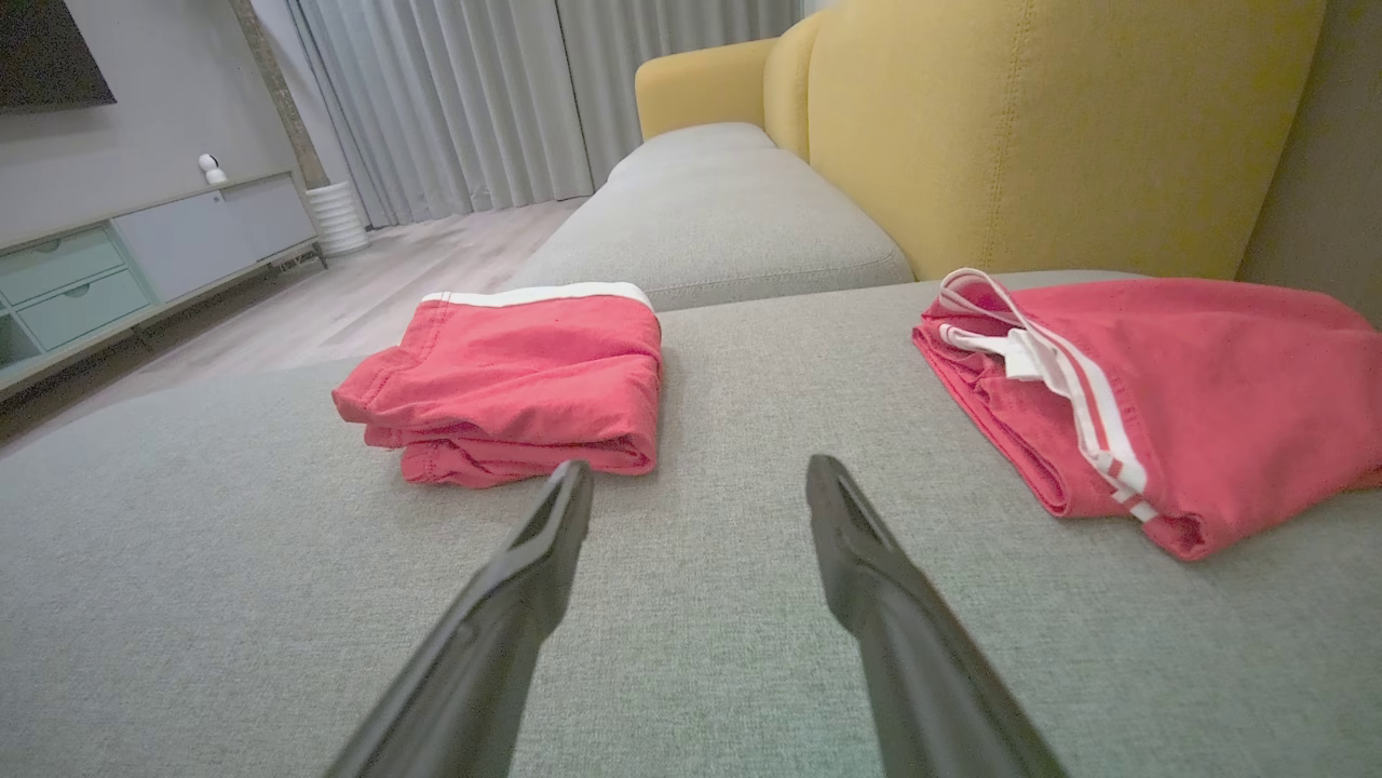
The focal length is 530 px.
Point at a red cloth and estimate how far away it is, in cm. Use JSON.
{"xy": [515, 385], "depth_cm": 27.0}
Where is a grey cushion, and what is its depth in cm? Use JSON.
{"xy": [717, 225], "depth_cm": 74.5}
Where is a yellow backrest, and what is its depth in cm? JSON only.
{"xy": [1048, 133], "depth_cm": 49.0}
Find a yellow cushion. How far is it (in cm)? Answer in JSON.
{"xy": [789, 61], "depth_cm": 159.8}
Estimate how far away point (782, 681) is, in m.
0.171
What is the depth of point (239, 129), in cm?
265.1
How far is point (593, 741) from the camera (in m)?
0.164
